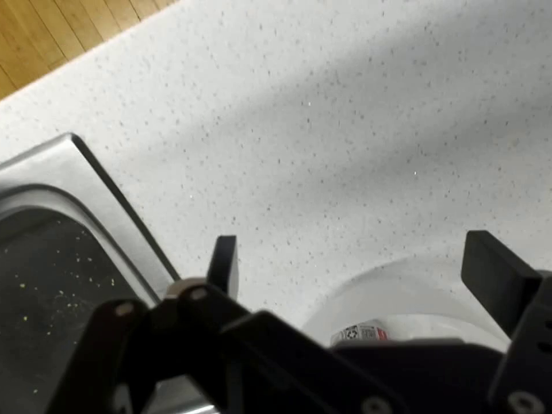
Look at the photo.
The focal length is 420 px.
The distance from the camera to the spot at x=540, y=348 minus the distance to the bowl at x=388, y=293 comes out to -28cm.
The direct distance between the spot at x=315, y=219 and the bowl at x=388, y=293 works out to 9cm.
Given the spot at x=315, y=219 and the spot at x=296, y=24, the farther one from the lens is the spot at x=315, y=219.
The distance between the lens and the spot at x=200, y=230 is 37cm.
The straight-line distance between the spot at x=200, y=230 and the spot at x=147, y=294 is 8cm.
